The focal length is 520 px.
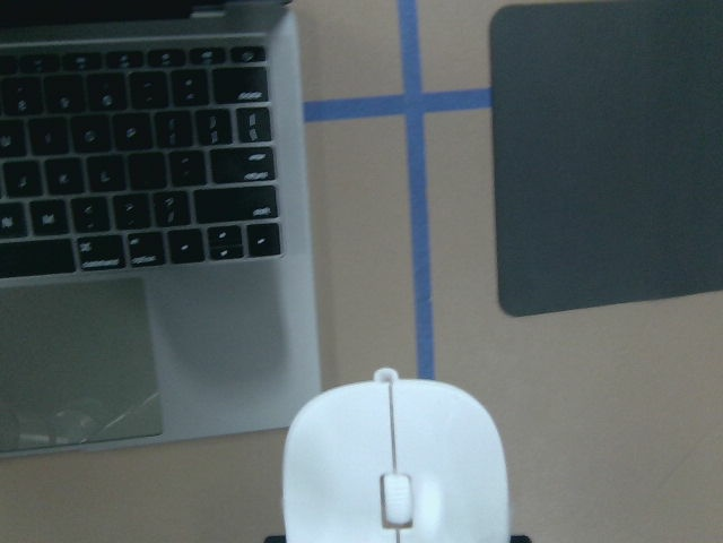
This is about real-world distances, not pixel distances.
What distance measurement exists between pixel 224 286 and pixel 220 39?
121mm

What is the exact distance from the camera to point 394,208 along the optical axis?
0.926ft

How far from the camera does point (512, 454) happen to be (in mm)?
317

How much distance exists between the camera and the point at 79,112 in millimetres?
249

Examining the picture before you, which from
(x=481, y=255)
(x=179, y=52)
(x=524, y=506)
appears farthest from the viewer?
(x=524, y=506)

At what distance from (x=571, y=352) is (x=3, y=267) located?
30.8cm

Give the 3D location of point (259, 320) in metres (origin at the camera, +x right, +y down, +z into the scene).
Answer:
(-0.054, 0.025, 0.278)

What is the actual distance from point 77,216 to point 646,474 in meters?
0.364

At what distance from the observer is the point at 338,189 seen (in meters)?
0.277

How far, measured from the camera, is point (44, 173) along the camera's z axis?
0.252m

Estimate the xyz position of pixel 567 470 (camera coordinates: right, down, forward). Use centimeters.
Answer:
(12.8, 12.1, 32.4)

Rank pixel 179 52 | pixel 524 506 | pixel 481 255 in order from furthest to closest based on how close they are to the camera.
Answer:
pixel 524 506 > pixel 481 255 > pixel 179 52

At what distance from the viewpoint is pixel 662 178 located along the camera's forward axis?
29.8 centimetres

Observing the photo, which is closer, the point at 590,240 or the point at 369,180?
the point at 369,180

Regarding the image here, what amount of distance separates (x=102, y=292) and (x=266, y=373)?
9.3 cm

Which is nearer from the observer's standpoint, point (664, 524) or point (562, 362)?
point (562, 362)

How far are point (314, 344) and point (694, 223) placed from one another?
0.756ft

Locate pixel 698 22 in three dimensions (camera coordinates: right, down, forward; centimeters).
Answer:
(18.4, -13.7, 28.4)

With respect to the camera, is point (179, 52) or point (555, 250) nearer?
point (179, 52)

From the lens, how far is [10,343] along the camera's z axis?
0.867ft

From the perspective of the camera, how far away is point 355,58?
26.7 cm

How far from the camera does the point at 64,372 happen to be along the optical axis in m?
0.270
